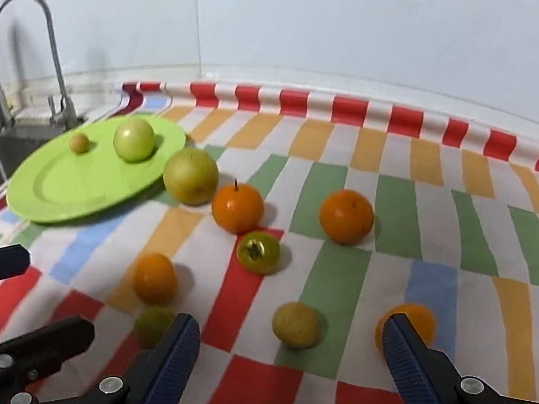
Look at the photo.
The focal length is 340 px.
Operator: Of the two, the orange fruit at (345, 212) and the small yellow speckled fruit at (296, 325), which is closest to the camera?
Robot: The small yellow speckled fruit, by the look of it.
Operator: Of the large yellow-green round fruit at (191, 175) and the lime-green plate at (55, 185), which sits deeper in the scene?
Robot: My answer is the lime-green plate.
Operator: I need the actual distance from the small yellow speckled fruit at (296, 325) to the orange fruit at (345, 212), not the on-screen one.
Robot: The distance is about 95 millimetres.
